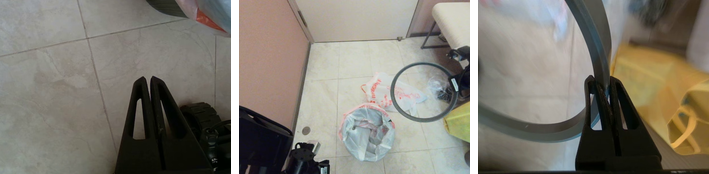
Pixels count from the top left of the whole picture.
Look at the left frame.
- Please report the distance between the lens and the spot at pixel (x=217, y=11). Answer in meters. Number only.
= 0.147
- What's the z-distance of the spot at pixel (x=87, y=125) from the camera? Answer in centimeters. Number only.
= 48.2
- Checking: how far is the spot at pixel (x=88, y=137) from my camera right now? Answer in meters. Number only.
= 0.495
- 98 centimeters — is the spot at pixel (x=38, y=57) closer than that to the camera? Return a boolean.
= True
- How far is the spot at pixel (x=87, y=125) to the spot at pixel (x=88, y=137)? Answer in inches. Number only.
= 1.5
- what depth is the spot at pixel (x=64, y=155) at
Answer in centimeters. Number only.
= 50.4
